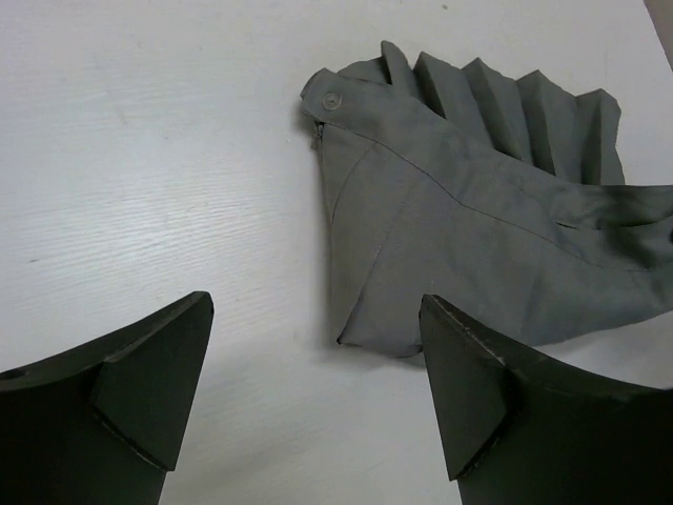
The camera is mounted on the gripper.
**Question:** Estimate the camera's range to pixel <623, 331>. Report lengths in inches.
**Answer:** About 16.8 inches

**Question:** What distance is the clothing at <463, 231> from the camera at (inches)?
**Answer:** About 12.5 inches

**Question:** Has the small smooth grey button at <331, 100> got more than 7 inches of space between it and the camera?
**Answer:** Yes

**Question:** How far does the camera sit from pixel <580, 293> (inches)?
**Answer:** About 12.8 inches

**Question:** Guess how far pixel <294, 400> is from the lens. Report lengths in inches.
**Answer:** About 11.2 inches

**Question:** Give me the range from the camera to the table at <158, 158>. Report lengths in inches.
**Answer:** About 11.0 inches

